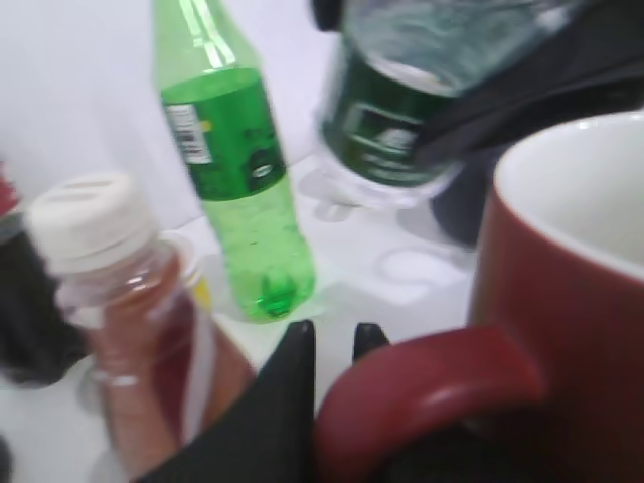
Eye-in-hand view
The green soda bottle seen at (229, 162) appears at a camera distance of 10.5 inches.
distance from the green soda bottle seen at (229, 162) to the handle seen at (428, 386) is roughly 8.4 inches
Measured from the camera, the handle seen at (428, 386) is 2.8 inches away.
